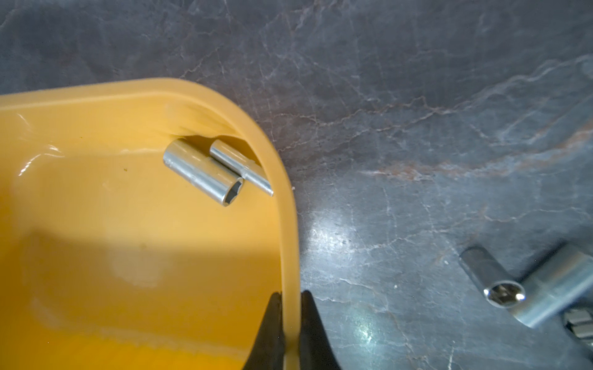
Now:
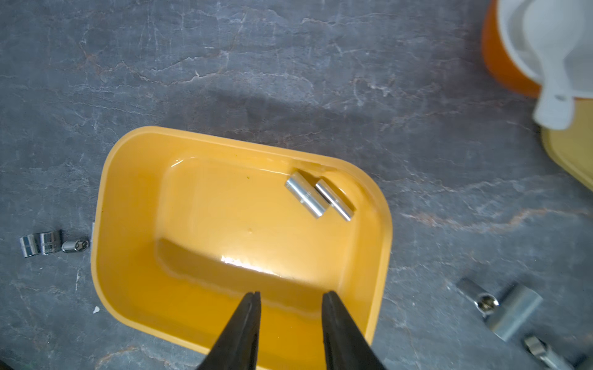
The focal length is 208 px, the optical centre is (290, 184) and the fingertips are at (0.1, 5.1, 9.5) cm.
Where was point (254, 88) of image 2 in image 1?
[76, 14]
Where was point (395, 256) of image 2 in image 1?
[360, 233]
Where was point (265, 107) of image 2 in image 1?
[106, 46]
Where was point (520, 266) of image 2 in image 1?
[575, 216]
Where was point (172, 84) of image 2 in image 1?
out of view
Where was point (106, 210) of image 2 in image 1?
out of view
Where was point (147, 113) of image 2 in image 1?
out of view
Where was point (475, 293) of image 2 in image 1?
[485, 279]
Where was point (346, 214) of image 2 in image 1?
[266, 185]
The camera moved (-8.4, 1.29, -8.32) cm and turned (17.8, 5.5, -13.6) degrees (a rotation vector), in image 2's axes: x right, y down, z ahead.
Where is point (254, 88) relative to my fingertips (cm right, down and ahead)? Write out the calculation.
Match in image 1: (76, 14)
Lens distortion: small
With the camera's turn undone = (76, 14) rotated by (-17.8, -5.5, 13.6) degrees = (118, 54)
Disparity in x = 118 - 254 = -136 px
Pixels from centre = 118 - 290 = -172 px
Depth = (focal length × move right - pixels from centre × move ahead) / disparity = (208 × (-8.4) - (-172) × (-8.32)) / (-136) = (-1747.2 - 1431.04) / (-136) = -3178.24 / (-136) = 23.4 cm
Right of the camera ≈ -4.0 cm
Down from the camera ≈ -10.1 cm
Offset = (right, down, depth) - fingertips = (-4.0, -10.1, 23.4) - (0.1, 5.1, 9.5) = (-4.1, -15.2, 13.9) cm
If I closed now, would that point be between the fingertips? no
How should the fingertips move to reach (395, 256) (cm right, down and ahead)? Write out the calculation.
Match in image 1: (360, 233)
Lens distortion: small
With the camera's turn undone = (360, 233) rotated by (-17.8, -5.5, 13.6) degrees = (324, 322)
Disparity in x = 324 - 395 = -71 px
Pixels from centre = 324 - 290 = 34 px
Depth = (focal length × move right - pixels from centre × move ahead) / disparity = (208 × (-8.4) - 34 × (-8.32)) / (-71) = (-1747.2 - (-282.88)) / (-71) = -1464.32 / (-71) = 20.6 cm
Right of the camera ≈ 10.4 cm
Down from the camera ≈ 6.7 cm
Offset = (right, down, depth) - fingertips = (10.4, 6.7, 20.6) - (0.1, 5.1, 9.5) = (10.3, 1.6, 11.1) cm
If I closed now, would that point be between the fingertips? no
